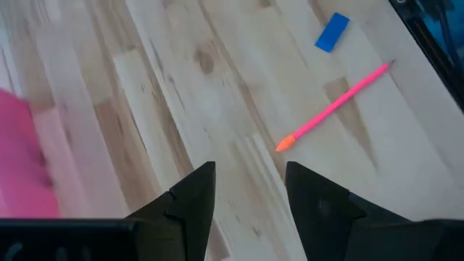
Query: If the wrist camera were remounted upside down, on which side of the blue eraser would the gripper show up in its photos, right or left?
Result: right
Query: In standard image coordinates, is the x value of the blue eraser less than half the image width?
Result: no
